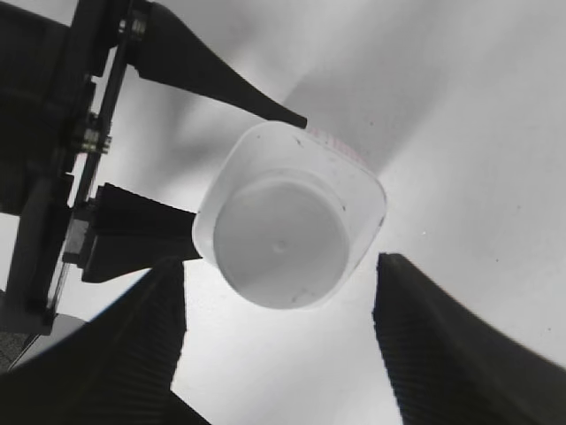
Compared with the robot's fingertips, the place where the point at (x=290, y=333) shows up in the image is lower.
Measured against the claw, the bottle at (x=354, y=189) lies right.
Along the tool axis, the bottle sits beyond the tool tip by 3 cm.
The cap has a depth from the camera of 12 cm.
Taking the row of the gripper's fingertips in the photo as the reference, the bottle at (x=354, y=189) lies above it.
